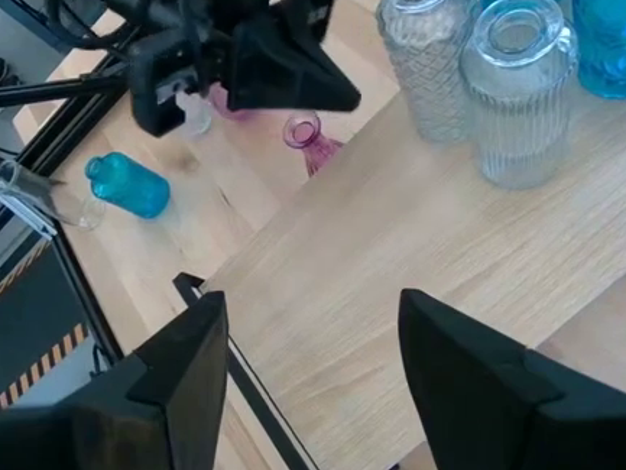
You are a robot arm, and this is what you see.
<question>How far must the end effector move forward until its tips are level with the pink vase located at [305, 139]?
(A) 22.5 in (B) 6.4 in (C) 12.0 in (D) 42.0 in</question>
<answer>(C) 12.0 in</answer>
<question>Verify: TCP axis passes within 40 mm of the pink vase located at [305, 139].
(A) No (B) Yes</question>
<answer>(B) Yes</answer>
